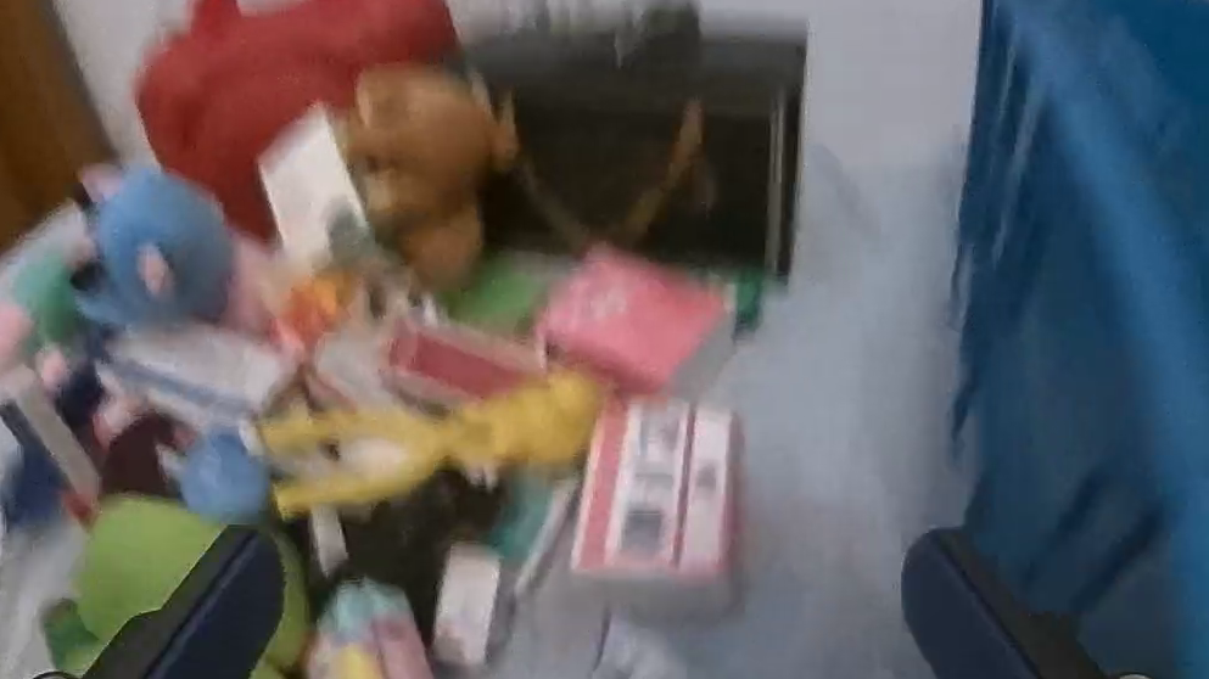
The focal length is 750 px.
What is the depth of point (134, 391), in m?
0.41
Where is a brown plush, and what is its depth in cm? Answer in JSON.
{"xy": [423, 138], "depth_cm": 46.6}
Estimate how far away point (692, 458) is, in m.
0.41
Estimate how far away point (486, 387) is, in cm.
45.2
